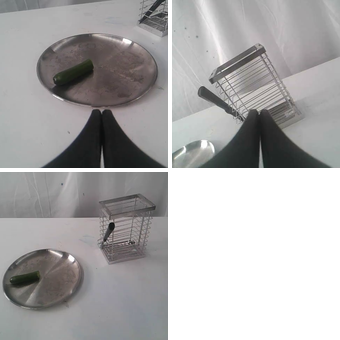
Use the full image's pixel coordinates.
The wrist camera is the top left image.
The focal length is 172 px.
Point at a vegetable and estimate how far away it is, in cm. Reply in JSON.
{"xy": [74, 71], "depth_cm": 34.4}
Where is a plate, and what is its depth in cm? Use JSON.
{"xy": [127, 70], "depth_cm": 38.3}
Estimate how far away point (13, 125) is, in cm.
26.7
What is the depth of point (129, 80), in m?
0.36
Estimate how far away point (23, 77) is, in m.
0.35
